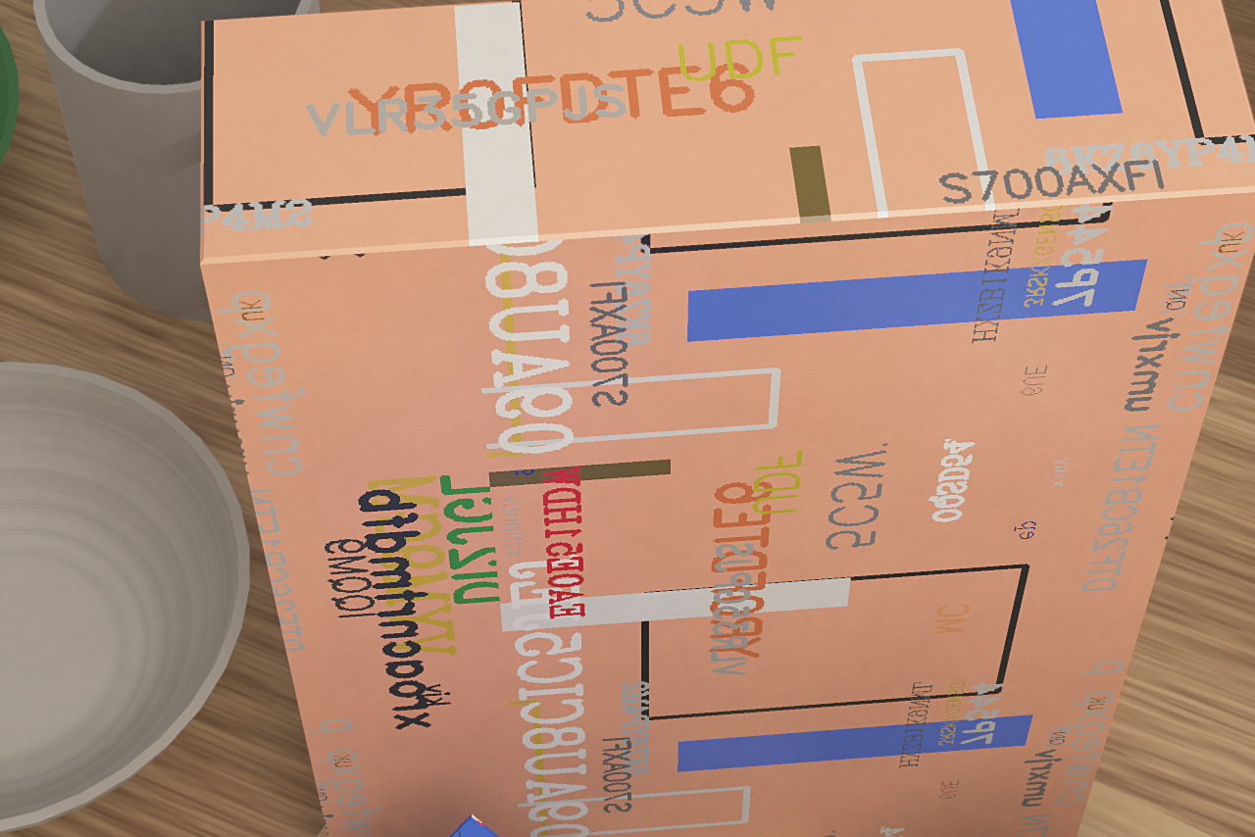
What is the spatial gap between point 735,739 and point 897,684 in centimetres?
4.3

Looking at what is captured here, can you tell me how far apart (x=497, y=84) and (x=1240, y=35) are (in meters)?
1.579

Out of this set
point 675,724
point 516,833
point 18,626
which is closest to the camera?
point 675,724

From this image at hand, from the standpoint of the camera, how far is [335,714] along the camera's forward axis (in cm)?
61.9

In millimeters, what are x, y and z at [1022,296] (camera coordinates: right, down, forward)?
(73, -23, 507)

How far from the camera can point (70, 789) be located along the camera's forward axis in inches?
27.65

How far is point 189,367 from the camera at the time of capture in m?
0.795

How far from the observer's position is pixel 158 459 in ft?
2.436

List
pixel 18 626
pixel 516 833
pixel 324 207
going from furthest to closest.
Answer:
pixel 18 626
pixel 516 833
pixel 324 207

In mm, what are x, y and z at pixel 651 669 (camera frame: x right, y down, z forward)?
(5, 56, 614)

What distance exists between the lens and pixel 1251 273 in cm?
187.1

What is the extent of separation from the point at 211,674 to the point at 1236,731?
0.887 feet

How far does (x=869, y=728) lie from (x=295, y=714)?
0.554 ft

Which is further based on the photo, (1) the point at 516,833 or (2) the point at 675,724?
(1) the point at 516,833

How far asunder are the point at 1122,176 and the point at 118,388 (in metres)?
0.342

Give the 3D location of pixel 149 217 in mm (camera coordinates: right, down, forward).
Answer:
(-134, -56, 766)

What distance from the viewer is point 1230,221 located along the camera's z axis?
0.493 meters

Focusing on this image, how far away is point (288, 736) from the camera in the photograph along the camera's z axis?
72.8cm

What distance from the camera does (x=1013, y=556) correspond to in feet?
1.921

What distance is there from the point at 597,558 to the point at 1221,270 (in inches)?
5.72

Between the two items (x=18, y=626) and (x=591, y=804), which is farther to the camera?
(x=18, y=626)

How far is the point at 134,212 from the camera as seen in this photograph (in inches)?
30.20
